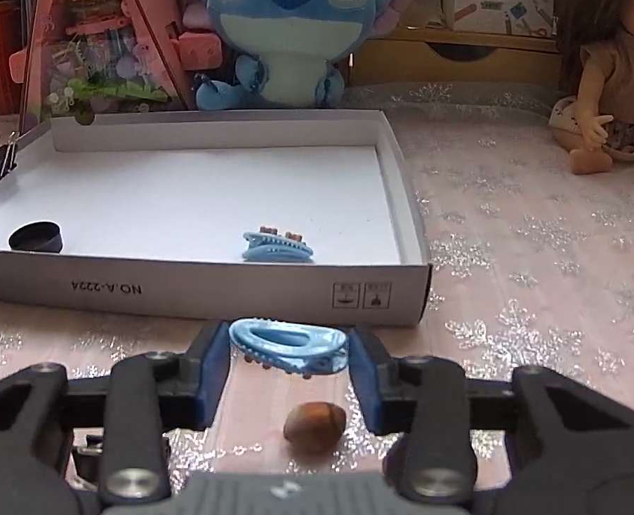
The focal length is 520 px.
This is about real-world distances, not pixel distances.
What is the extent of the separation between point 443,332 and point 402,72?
35.3 cm

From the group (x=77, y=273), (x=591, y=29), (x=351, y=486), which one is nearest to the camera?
(x=351, y=486)

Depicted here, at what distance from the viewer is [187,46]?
44.2 centimetres

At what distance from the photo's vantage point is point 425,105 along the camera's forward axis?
503mm

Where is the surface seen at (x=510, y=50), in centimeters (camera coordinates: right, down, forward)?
(21.1, -21.6, 50.2)

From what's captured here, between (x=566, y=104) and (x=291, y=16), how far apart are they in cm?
28.0

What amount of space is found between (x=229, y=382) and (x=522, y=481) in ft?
0.572

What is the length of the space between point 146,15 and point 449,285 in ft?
1.082

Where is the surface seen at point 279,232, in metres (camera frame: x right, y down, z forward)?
(-0.023, -0.015, 0.317)

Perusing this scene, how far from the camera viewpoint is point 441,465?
0.064m

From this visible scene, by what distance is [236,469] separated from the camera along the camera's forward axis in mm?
182

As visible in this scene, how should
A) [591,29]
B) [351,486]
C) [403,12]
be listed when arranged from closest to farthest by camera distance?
[351,486] < [591,29] < [403,12]

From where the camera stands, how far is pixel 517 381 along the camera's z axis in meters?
0.087

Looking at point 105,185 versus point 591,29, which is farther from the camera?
point 591,29

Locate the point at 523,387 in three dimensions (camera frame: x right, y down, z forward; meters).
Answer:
(0.036, 0.023, 0.084)

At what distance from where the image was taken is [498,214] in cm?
34.4

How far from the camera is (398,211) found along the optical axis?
0.324 metres

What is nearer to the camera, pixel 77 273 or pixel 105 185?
pixel 77 273

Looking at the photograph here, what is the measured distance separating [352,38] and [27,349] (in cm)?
35.7

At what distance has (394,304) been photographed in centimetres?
24.1

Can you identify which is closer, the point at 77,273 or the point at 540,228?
the point at 77,273

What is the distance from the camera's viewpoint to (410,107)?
50.4 cm

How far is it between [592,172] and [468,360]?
10.85 inches
